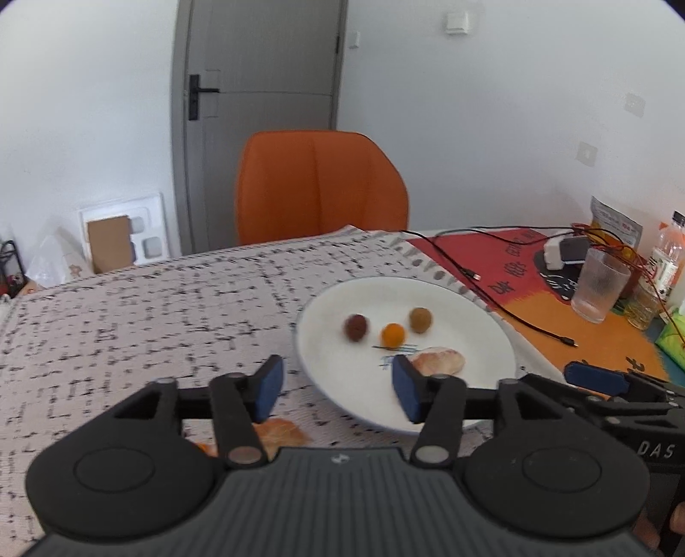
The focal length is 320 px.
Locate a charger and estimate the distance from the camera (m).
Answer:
(561, 251), 0.514 m

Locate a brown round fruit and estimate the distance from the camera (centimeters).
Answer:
(420, 319), 32.7 centimeters

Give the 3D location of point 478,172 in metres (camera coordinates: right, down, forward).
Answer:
(0.449, -0.367, 0.920)

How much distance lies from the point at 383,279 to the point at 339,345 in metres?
0.100

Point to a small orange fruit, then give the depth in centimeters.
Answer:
(393,335), 30.3 centimeters

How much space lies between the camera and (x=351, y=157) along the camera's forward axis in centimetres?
79.9

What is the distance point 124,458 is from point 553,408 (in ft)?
0.358

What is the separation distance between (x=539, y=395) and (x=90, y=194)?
1763 mm

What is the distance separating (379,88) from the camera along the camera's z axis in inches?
48.65

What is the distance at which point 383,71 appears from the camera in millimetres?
1177

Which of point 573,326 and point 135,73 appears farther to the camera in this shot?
point 135,73

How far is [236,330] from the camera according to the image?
0.315 m

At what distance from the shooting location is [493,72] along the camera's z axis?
73.6cm

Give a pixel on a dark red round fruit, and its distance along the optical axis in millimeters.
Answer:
(355, 327), 304 millimeters

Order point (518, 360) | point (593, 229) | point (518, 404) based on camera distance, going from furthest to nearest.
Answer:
point (593, 229) > point (518, 360) > point (518, 404)

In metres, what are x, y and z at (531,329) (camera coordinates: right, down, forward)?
(0.257, 0.059, 0.370)

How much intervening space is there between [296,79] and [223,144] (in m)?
0.506

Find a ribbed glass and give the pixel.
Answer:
[600,285]

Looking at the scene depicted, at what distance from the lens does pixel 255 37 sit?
3.855 feet

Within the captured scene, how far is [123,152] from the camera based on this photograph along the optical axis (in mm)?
1176

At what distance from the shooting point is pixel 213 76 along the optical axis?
3.926ft

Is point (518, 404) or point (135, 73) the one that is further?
point (135, 73)

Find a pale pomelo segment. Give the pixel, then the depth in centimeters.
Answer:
(439, 361), 27.6 centimeters
